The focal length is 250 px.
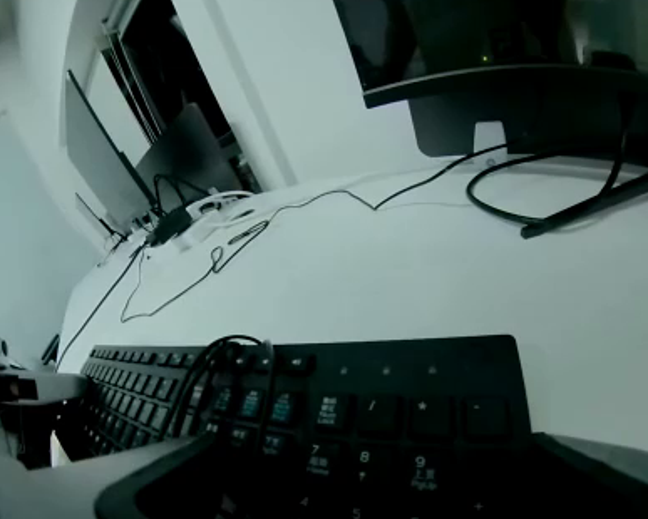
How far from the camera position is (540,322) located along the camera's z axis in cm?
10.3

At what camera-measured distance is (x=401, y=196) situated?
0.292 metres

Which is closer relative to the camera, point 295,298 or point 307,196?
point 295,298

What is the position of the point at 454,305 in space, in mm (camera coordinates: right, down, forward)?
(79, 26, 137)

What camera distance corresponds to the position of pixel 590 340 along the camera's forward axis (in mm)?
81

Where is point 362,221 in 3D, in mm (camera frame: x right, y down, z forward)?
(41, -41, 274)

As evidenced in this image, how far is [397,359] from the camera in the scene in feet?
0.347

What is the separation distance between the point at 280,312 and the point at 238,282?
0.098 metres

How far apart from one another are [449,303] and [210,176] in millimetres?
671

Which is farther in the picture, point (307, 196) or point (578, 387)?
point (307, 196)

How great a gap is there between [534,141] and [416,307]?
0.258 metres

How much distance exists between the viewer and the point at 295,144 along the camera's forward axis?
57.3 cm

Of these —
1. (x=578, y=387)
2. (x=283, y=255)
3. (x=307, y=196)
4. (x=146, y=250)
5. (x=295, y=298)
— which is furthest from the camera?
(x=146, y=250)

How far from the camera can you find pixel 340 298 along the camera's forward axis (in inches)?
7.29

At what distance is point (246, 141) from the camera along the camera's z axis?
60.8cm

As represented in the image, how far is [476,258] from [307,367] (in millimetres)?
138

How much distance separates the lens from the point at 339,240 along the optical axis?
0.855 feet

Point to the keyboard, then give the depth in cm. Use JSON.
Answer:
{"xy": [161, 379], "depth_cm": 14.8}
